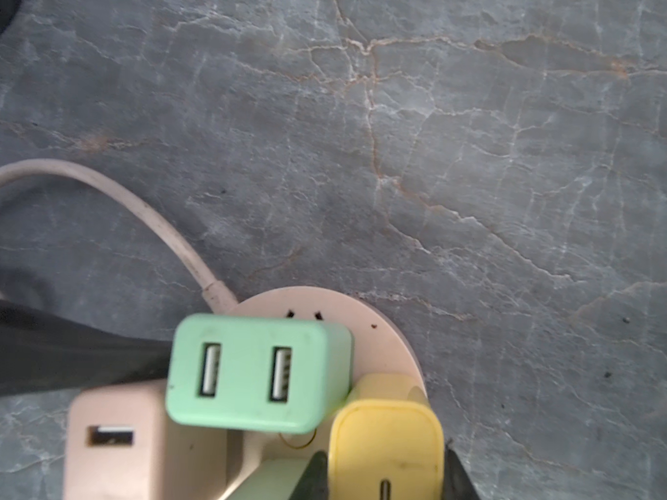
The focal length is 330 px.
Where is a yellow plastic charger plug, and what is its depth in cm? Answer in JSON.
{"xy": [387, 439], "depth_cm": 7.9}
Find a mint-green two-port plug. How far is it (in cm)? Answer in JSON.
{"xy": [260, 374], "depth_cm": 8.7}
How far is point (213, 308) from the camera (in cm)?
15.7
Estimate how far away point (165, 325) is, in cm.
16.4
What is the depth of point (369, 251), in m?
0.16
